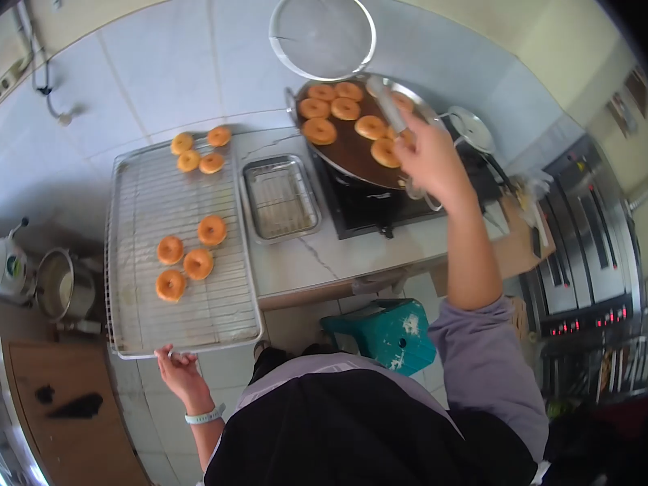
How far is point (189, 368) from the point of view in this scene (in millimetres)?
375

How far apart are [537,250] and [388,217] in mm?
807

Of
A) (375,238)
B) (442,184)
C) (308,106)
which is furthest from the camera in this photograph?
(375,238)

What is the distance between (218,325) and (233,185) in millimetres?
356

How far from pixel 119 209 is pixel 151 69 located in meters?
0.415

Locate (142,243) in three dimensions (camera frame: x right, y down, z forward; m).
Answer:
(-0.474, -0.002, 0.531)

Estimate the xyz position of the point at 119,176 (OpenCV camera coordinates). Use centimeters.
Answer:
(-64.2, -22.0, 57.8)

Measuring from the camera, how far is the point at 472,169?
0.782 meters

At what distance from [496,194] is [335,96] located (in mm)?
759

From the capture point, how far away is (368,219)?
63.8 cm

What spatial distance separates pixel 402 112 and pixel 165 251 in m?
0.564

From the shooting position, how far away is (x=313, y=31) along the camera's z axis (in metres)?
0.328

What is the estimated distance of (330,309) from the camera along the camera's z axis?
130.1cm

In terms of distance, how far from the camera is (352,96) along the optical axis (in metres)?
0.547

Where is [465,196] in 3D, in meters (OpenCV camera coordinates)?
(0.159, -0.052, 0.245)

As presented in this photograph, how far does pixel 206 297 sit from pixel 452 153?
553 mm

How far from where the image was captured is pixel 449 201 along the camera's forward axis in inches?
9.87

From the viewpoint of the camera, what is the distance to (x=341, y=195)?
62.7 centimetres

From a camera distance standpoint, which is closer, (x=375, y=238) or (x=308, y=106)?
(x=308, y=106)

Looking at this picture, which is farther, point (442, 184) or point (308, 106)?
point (308, 106)

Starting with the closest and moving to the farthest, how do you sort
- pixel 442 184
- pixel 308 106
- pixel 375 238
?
1. pixel 442 184
2. pixel 308 106
3. pixel 375 238

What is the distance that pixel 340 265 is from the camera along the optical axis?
2.056 ft
